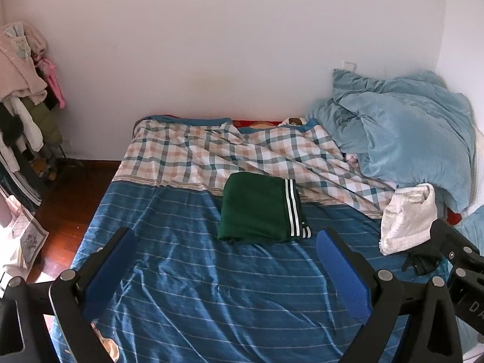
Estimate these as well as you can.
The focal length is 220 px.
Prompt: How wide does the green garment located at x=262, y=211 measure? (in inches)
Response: Around 11.9 in

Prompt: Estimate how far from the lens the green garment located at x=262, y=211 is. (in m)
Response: Around 0.750 m

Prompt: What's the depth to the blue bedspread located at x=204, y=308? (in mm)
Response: Around 546 mm

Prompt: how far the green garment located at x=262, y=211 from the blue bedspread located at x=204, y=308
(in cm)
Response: Around 38.4 cm

